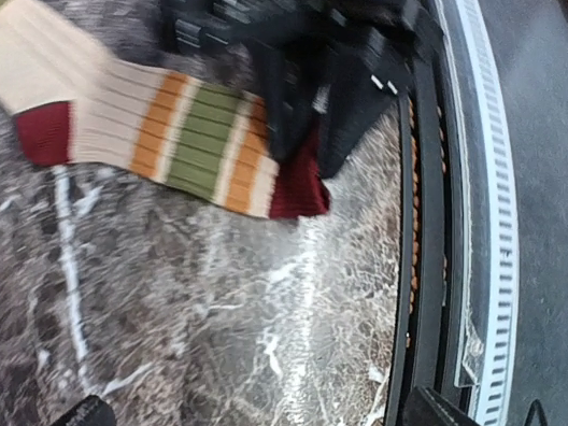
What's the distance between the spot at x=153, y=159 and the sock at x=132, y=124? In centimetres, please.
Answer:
2.8 cm
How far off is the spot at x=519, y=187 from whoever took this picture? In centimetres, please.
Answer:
28.8 cm
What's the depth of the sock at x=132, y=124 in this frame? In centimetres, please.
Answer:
21.0 cm
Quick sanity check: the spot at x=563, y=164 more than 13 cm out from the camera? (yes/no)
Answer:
yes
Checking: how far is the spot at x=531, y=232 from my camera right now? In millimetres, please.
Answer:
283 mm
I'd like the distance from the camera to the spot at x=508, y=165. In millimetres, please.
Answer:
289 mm
